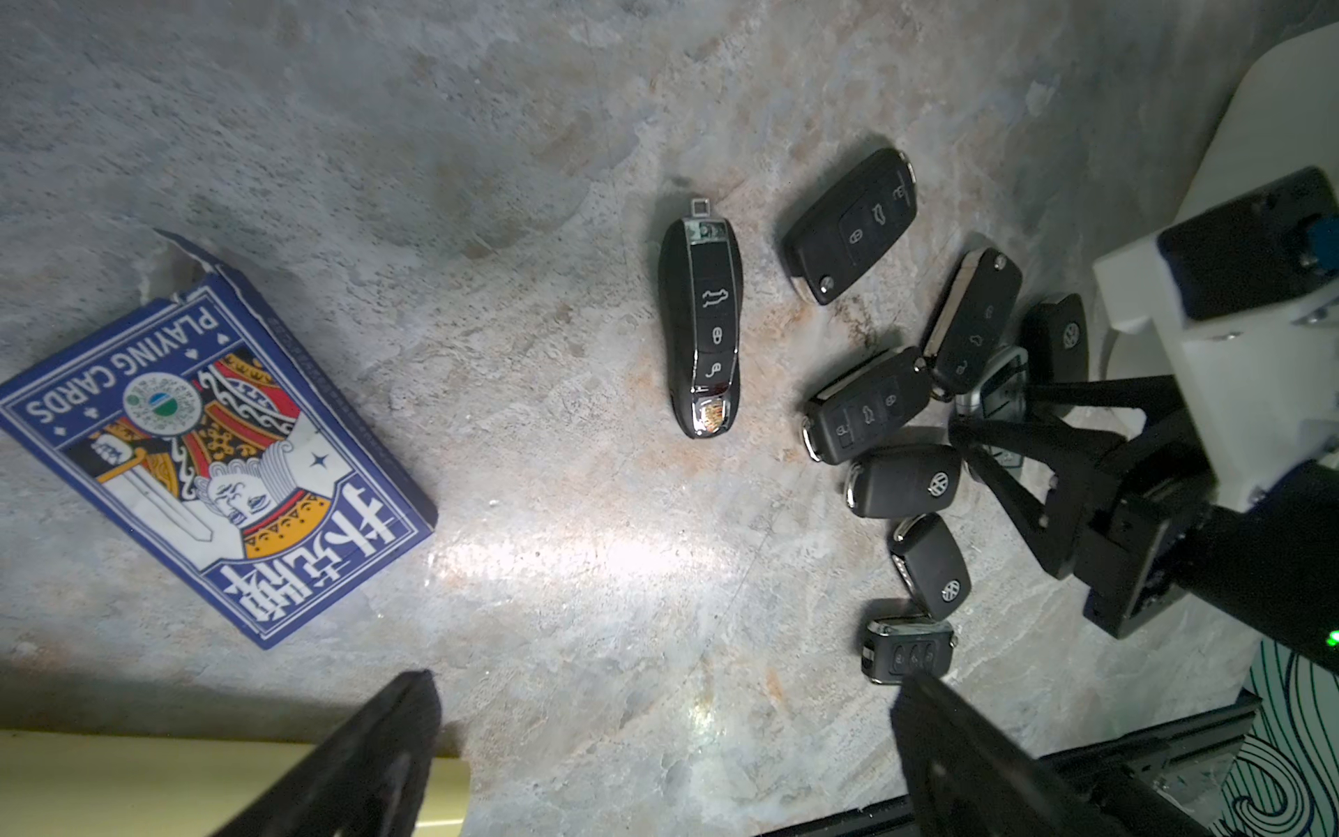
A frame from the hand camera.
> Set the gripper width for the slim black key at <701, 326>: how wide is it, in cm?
The slim black key at <701, 326> is roughly 2.9 centimetres across.
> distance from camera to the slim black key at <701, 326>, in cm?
The slim black key at <701, 326> appears at a camera distance of 16.9 centimetres.
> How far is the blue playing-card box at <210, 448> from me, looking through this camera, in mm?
The blue playing-card box at <210, 448> appears at a camera distance of 126 millimetres.
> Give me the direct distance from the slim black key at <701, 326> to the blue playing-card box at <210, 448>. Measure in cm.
distance from the slim black key at <701, 326> to the blue playing-card box at <210, 448> is roughly 14.8 centimetres
